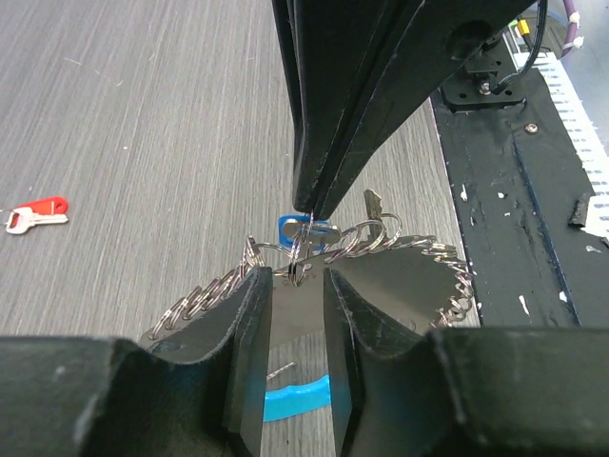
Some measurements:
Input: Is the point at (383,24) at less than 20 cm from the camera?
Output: Yep.
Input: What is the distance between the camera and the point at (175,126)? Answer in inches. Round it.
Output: 14 in.
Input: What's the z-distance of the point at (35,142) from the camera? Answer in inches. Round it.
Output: 14 in.
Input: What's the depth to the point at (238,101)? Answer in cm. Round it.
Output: 37 cm.
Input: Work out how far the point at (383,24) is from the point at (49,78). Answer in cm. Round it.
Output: 47 cm.
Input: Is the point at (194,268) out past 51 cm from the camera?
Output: Nope.
